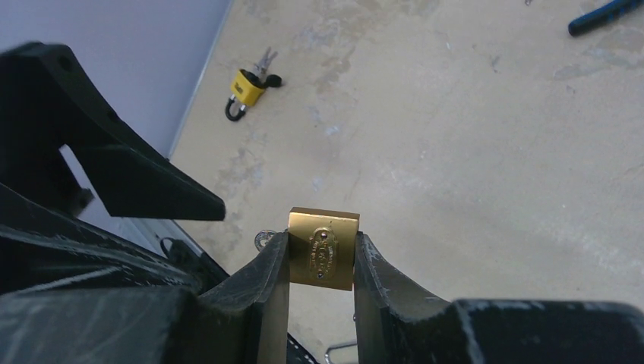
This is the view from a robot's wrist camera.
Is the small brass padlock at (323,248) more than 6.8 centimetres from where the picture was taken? yes
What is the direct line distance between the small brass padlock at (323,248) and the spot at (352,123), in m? 0.298
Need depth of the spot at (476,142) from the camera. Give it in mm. 316
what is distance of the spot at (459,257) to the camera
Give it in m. 0.308
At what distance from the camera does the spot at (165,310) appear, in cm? 3.3
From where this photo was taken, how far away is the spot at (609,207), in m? 0.253
